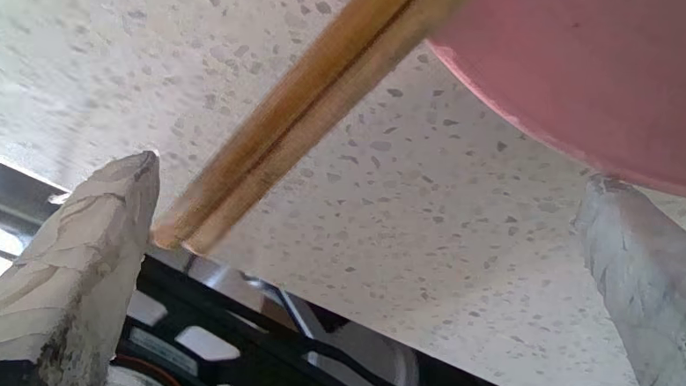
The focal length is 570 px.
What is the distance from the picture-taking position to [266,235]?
20.7cm

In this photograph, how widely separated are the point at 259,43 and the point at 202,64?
0.018m

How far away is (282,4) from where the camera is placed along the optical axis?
140mm

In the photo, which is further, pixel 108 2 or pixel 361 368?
pixel 361 368

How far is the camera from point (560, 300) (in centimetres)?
21.6

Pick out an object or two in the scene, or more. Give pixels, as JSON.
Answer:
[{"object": "plate", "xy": [632, 37]}]

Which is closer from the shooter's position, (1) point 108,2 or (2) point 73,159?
(1) point 108,2

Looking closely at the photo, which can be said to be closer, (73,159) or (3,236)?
(73,159)

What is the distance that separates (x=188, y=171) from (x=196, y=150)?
11mm

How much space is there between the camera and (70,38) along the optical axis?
15.3 cm

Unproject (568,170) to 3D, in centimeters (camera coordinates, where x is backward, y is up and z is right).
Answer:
(-16.9, 0.6, 6.5)

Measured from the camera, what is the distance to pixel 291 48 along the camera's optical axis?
148 mm

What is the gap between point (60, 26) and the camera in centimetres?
15.1

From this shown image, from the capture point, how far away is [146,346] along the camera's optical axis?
274 millimetres

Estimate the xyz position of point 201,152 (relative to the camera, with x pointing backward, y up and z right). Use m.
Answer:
(-0.180, 0.013, -0.045)

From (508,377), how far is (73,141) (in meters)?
0.210

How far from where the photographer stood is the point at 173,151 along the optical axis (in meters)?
0.180

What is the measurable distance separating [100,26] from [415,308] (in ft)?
0.505
